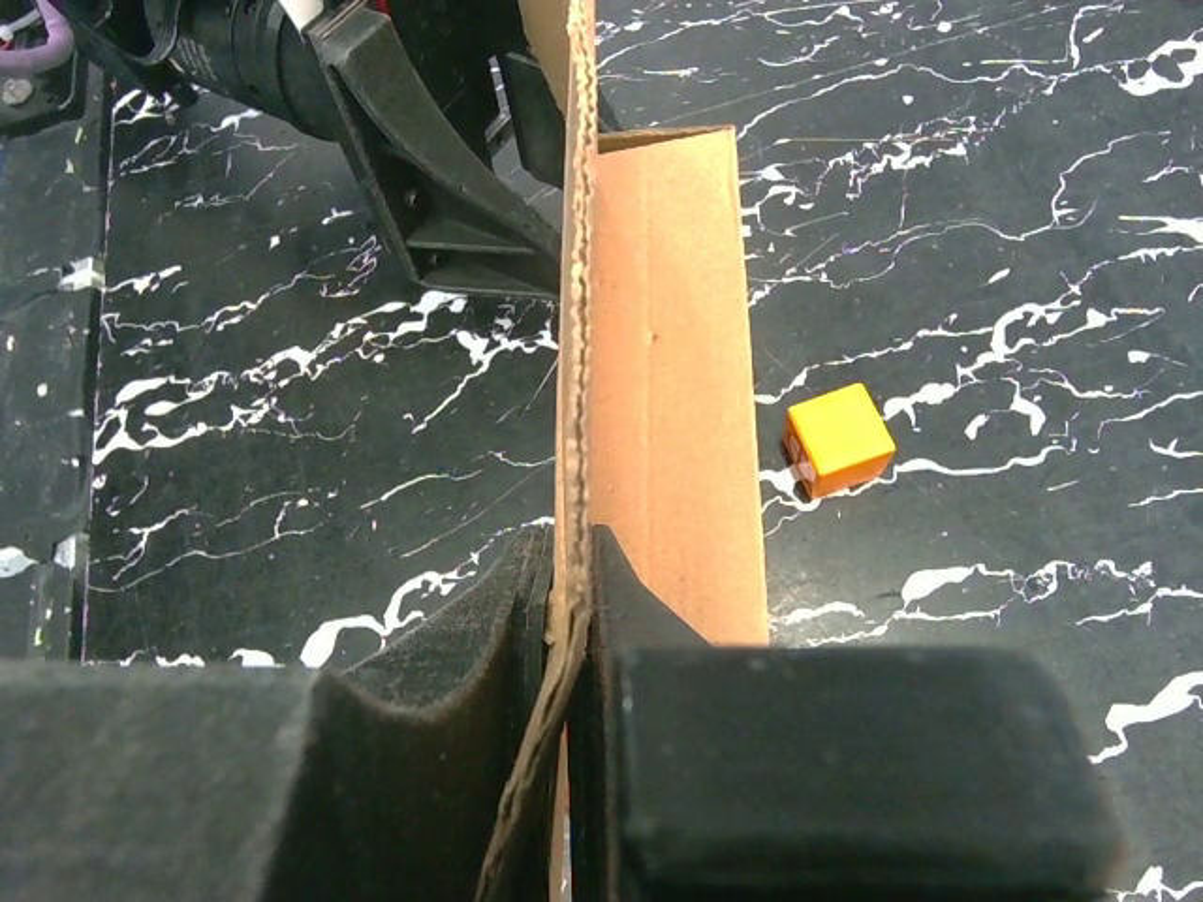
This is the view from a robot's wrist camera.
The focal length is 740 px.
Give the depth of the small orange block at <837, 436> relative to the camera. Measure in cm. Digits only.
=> 25.9
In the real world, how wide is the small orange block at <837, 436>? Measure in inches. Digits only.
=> 1.4
